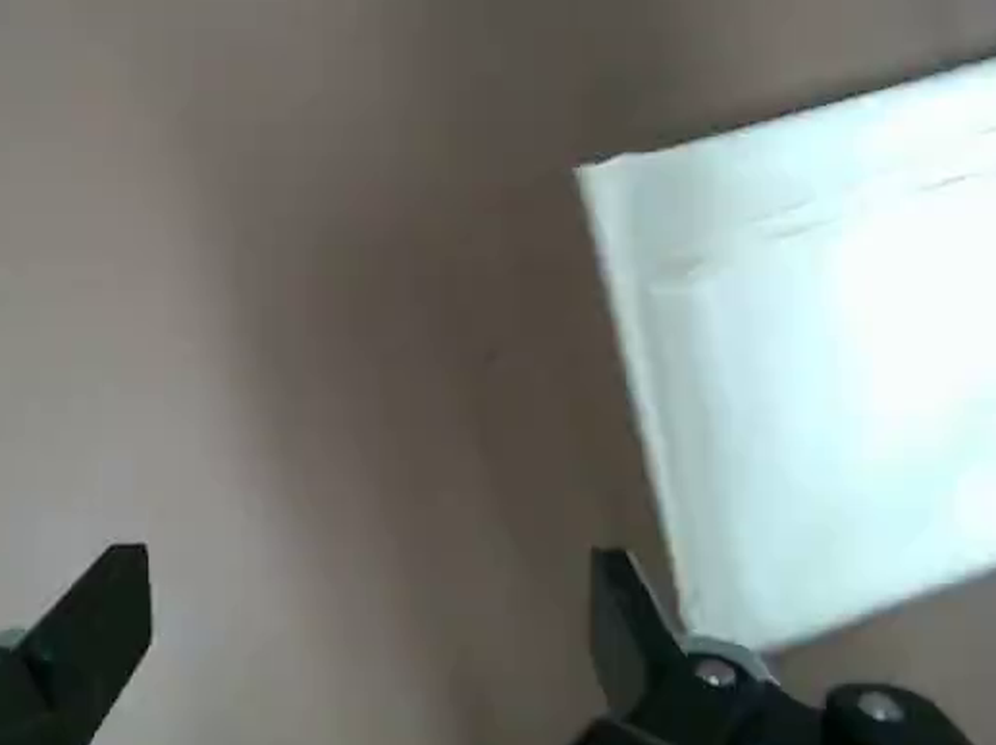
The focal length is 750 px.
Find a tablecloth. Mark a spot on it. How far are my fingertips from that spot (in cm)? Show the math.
Where the fingertips would meet: at (374, 559), depth ~ 15.6 cm
Tablecloth: at (835, 385), depth ~ 38.4 cm
Forward = object depth - fingertip depth = 38.4 - 15.6 = 22.8 cm
Right of the fingertips ~ 22.6 cm
Down from the fingertips ~ -1.5 cm
Distance = sqrt(forward**2 + right**2 + down**2) = sqrt(22.8**2 + 22.6**2 + (-1.5)**2) = 32.1 cm
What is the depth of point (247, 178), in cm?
34.8
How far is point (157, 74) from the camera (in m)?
0.34
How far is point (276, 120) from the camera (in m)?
0.35
